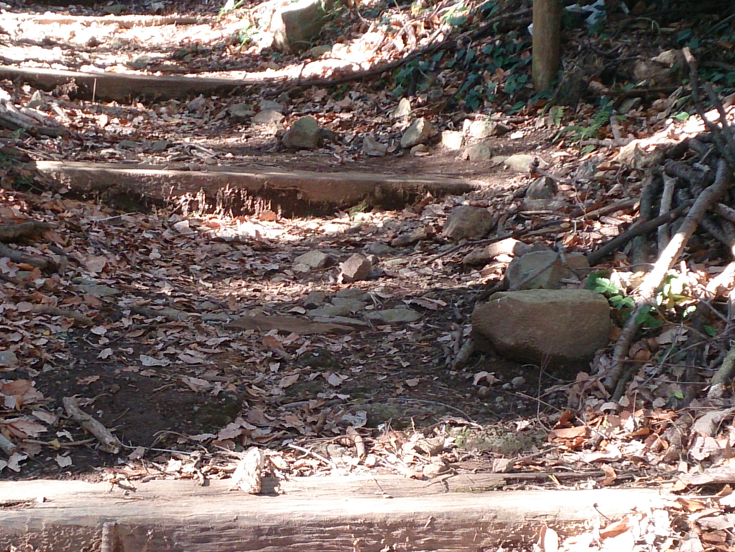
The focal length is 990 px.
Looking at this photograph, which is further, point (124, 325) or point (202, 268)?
point (202, 268)

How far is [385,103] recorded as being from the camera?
754 cm

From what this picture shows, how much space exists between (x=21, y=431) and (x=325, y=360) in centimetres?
132

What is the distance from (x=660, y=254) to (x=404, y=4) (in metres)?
4.81

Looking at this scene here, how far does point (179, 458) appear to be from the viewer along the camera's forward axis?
11.3 ft

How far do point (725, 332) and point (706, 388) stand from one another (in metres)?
0.28

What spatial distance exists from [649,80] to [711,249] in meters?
2.11

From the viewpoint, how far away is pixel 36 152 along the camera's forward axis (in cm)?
617

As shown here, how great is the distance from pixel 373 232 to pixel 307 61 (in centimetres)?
316

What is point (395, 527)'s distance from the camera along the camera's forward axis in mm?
3101

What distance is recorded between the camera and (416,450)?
11.8 ft

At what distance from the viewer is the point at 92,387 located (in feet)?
12.6

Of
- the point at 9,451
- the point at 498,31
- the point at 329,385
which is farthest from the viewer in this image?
the point at 498,31

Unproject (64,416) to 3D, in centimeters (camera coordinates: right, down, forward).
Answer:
(-112, 51, 362)

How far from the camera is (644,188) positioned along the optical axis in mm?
4915

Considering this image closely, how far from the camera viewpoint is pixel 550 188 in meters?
5.60

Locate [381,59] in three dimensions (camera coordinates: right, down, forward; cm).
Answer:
(11, -174, 796)

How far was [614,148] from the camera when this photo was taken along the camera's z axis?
5747mm

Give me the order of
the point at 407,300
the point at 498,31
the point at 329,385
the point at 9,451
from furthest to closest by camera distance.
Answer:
the point at 498,31 > the point at 407,300 > the point at 329,385 > the point at 9,451

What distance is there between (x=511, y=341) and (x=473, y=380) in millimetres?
220

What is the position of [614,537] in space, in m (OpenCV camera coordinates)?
(0.76, 0.80, 3.10)

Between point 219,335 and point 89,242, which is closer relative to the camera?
point 219,335

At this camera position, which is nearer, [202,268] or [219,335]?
[219,335]
